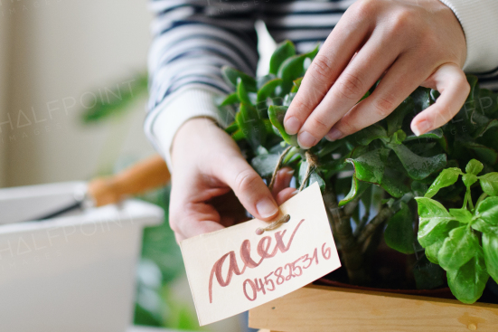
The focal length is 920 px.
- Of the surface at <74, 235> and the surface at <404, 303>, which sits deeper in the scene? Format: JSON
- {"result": "surface at <74, 235>"}
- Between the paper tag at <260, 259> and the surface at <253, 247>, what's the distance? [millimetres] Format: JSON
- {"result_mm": 11}
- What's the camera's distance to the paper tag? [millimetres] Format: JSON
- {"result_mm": 569}
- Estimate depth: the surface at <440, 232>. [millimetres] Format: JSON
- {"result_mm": 509}
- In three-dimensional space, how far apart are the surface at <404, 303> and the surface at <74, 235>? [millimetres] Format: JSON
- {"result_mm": 330}
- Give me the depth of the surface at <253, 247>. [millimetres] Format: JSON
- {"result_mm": 576}
